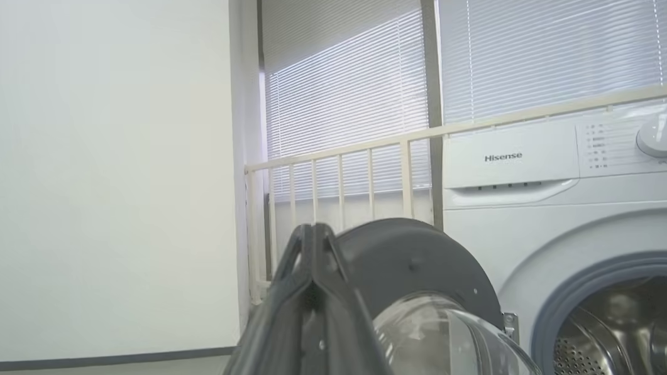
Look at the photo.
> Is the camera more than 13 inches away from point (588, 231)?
yes
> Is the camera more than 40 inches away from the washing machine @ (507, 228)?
no
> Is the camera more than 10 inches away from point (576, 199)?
yes
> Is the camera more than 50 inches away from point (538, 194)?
no
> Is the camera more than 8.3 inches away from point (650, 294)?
yes
